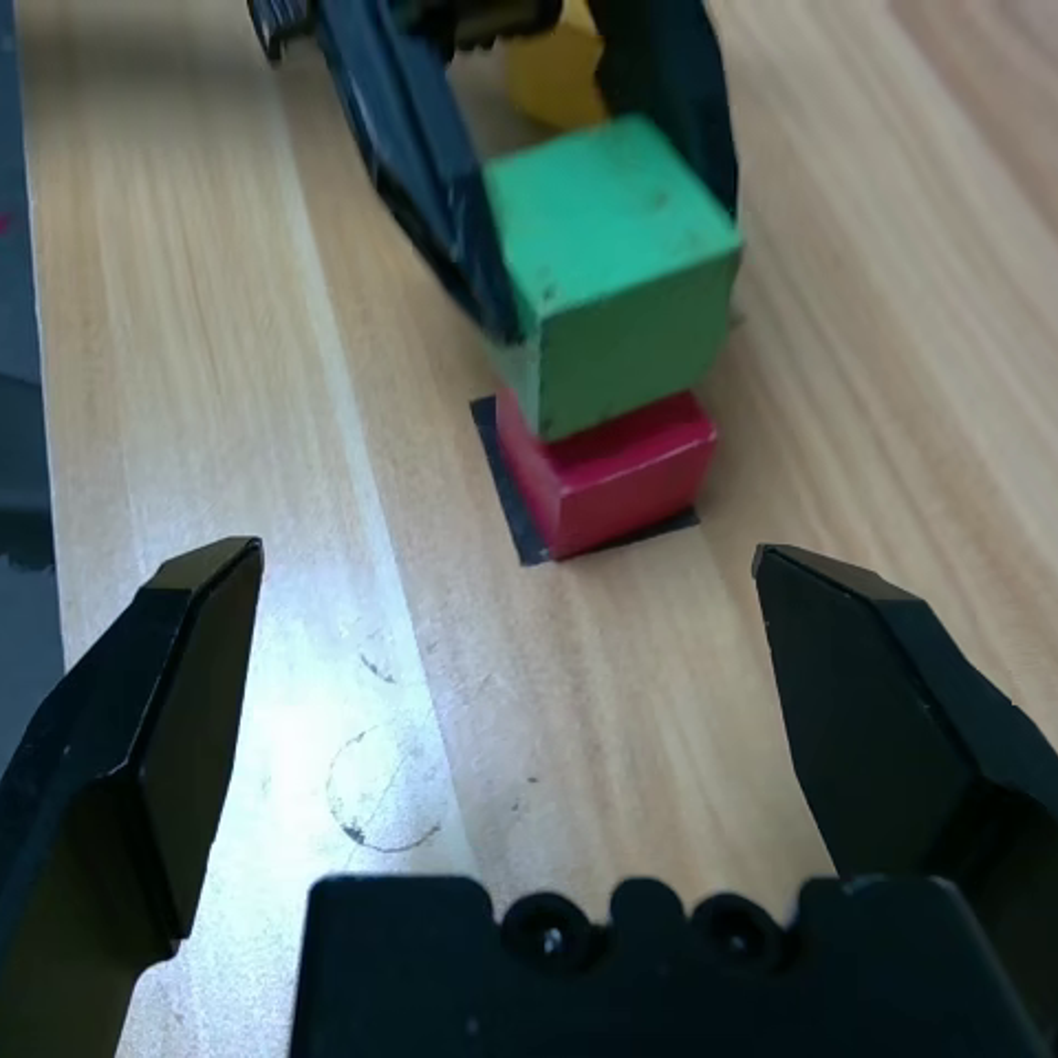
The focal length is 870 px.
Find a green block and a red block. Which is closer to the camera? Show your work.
Green block: at (620, 247), depth ≈ 15.9 cm
Red block: at (596, 486), depth ≈ 19.9 cm
Depths: 15.9 < 19.9
Closer to the camera: green block
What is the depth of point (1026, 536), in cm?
22.5
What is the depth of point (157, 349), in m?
0.269
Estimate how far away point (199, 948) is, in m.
0.193
